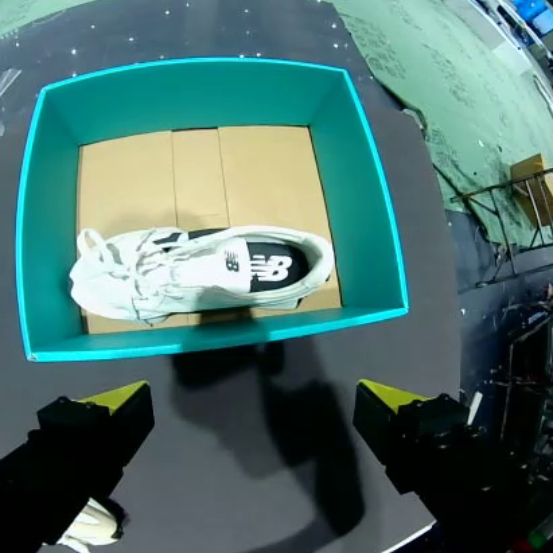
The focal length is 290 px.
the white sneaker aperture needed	75 millimeters
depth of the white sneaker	261 millimeters
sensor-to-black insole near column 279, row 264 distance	324 millimeters
